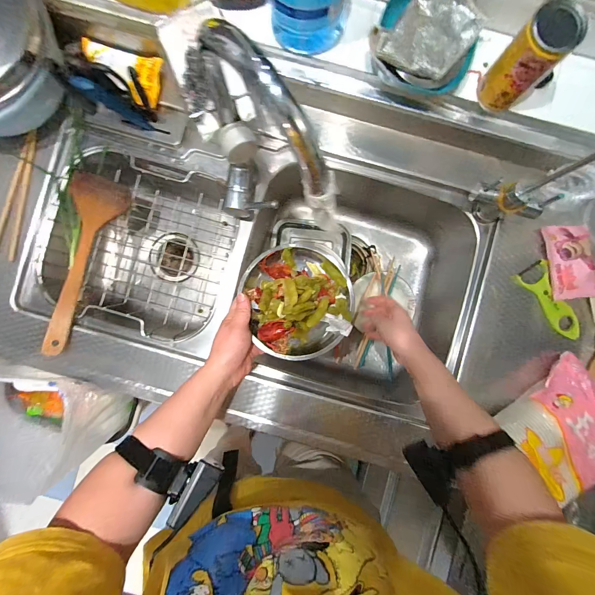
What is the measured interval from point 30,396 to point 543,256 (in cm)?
103.7

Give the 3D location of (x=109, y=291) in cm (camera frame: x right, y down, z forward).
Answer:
(-43.9, -1.2, 69.3)

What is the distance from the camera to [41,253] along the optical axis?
0.545m

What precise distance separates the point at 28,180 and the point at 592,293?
1.019m

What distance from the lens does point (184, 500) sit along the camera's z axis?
328 millimetres

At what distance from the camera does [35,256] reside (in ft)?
1.772

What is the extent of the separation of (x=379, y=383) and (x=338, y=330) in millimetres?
299

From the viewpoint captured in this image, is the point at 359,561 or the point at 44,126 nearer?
the point at 359,561

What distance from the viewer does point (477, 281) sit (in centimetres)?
53.9

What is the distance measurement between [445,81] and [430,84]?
0.024 m

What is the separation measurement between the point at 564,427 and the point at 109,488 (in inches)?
24.22

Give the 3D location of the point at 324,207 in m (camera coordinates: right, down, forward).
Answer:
(0.026, -0.088, 0.294)

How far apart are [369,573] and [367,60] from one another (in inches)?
25.59

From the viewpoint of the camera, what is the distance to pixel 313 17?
41.8 cm

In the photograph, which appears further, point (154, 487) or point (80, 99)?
point (80, 99)

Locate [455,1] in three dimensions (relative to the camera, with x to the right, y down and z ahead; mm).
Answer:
(226, -424, 432)

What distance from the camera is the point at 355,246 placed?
734 mm

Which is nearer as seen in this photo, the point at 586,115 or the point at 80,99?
the point at 80,99

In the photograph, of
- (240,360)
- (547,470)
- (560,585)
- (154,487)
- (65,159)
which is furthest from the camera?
(65,159)

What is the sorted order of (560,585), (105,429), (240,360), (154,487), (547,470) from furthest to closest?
(105,429)
(547,470)
(240,360)
(154,487)
(560,585)

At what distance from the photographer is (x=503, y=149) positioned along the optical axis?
0.513m

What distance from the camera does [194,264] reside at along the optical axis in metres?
0.708

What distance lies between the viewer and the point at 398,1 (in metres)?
0.439
